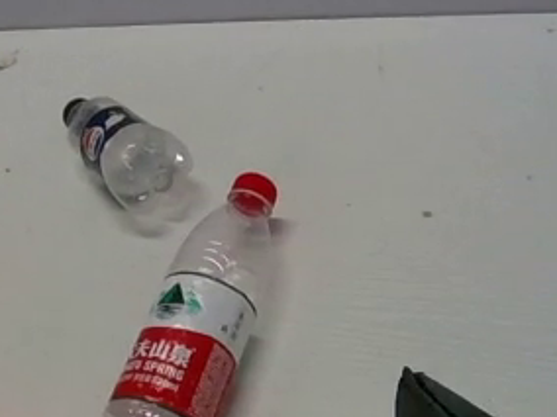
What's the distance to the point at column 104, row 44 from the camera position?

75.7 cm

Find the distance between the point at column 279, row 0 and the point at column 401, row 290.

32.5 cm

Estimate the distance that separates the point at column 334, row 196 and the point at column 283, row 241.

5.2 cm

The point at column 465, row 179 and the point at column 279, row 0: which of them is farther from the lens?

The point at column 279, row 0

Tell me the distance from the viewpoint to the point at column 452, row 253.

51.2 cm

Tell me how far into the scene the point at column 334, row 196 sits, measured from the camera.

56.6 cm

